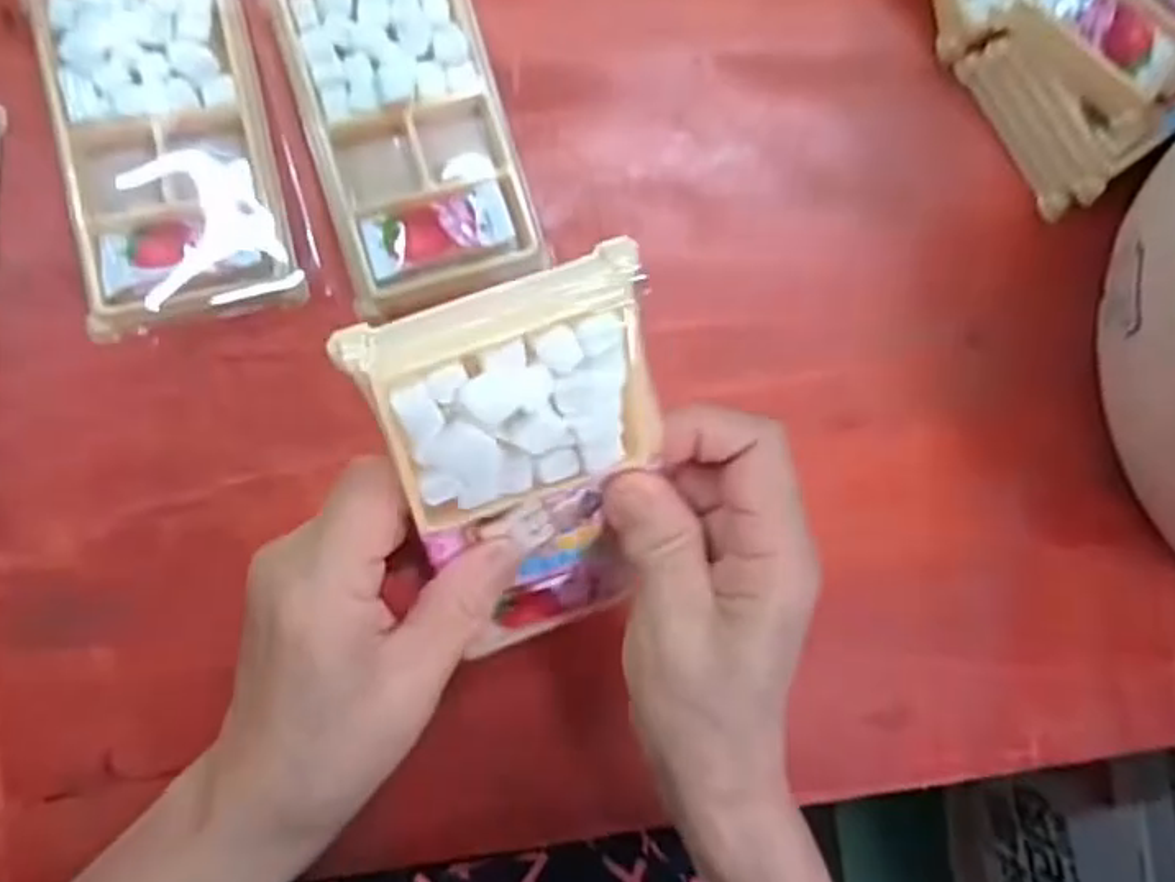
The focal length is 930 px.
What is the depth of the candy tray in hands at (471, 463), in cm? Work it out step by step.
Edges: (479, 291), (590, 613)
Physical size ≈ 9.8 cm
Size in pixels = √((590 - 479)² + (613 - 291)²) = 341 px
Depth = focal length · physical size / size in pixels = 930 · 9.8 / 341 = 26.7 cm
